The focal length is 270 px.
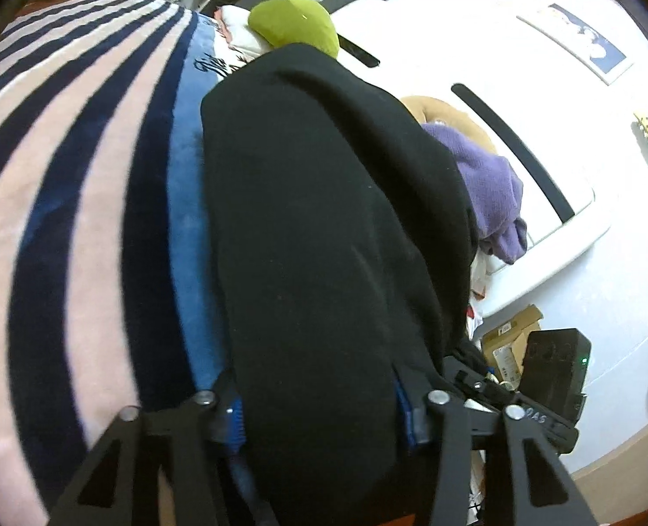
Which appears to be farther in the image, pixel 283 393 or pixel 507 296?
pixel 507 296

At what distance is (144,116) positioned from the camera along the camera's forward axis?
6.65 inches

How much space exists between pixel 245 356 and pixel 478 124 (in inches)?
33.44

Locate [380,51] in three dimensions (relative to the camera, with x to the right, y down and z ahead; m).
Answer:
(0.227, -0.861, 0.817)

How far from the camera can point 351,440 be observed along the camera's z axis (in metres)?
0.074

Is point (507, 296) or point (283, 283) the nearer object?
point (283, 283)

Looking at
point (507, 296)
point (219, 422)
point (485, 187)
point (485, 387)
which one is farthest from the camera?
point (507, 296)

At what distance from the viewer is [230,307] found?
0.093m

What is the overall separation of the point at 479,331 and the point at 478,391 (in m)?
0.530

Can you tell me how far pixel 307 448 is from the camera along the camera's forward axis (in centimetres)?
7.3

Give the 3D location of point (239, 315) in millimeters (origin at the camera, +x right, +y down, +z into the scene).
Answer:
(-30, 19, 92)

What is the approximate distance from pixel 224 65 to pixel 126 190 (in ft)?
1.579

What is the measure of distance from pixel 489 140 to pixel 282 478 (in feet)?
2.576

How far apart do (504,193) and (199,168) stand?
1.489 ft

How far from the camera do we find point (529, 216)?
1.786 ft

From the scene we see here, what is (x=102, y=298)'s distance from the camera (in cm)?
8.8

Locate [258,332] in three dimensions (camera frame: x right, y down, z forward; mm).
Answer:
(-23, 24, 89)

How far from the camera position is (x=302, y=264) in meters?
0.096

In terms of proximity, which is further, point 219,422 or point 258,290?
point 258,290

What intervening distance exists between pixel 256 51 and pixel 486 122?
2.331 ft

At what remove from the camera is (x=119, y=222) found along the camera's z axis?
11.4cm

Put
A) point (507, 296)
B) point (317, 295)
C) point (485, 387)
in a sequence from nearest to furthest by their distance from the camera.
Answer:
1. point (317, 295)
2. point (485, 387)
3. point (507, 296)

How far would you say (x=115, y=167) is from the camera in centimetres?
12.6
